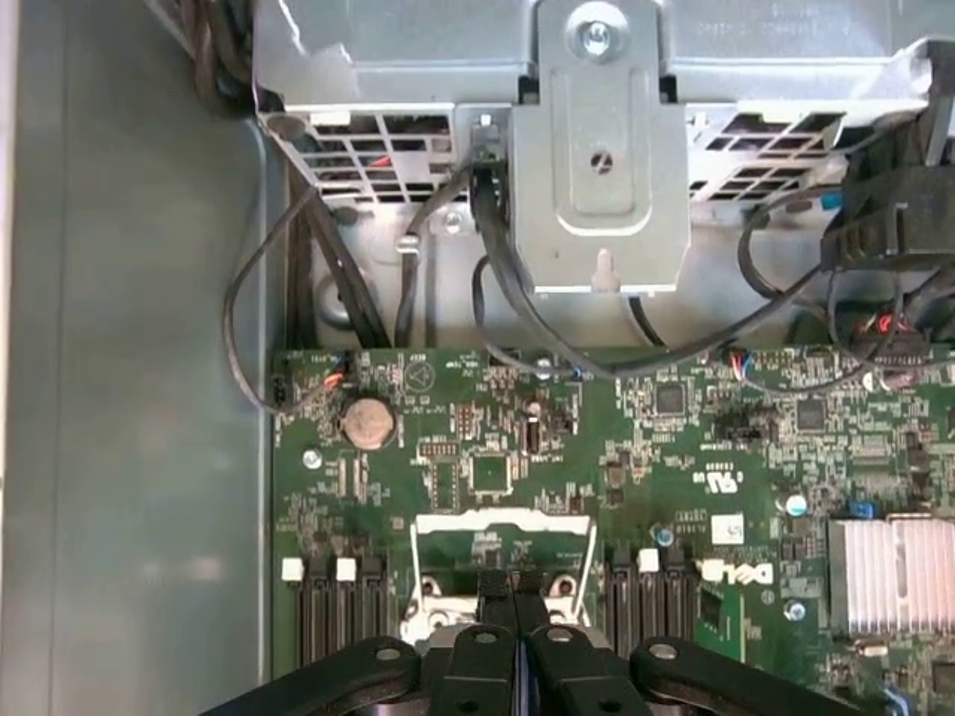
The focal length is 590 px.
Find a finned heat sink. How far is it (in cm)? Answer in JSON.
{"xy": [894, 573], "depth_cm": 22.8}
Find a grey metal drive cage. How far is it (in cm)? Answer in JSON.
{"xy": [597, 149], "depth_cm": 16.3}
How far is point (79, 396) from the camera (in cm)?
12.8
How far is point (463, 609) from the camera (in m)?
0.225
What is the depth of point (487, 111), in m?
0.169
